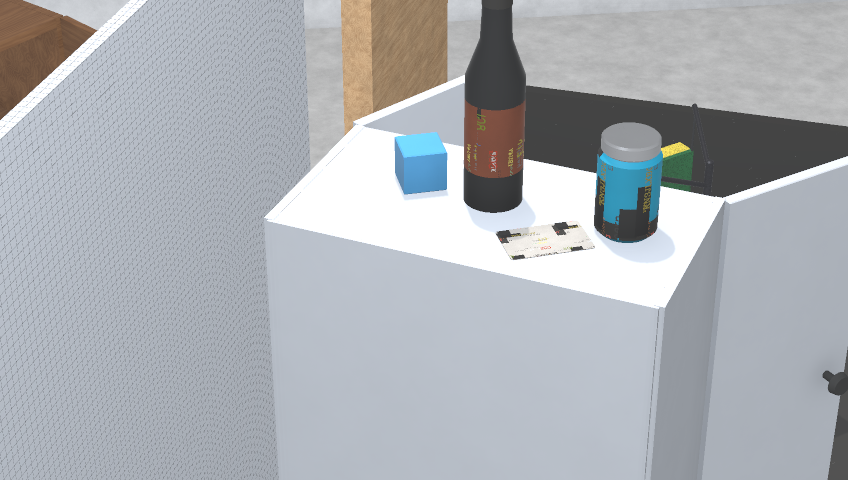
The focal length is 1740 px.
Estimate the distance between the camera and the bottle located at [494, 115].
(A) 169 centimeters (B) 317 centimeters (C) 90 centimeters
A
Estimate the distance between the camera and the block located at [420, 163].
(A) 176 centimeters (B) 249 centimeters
A
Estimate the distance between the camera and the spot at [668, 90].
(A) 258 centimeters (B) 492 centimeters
B
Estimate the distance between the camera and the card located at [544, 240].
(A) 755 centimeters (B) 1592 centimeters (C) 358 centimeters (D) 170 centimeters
D
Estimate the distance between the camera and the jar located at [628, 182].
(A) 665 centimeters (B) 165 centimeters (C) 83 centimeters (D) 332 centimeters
B
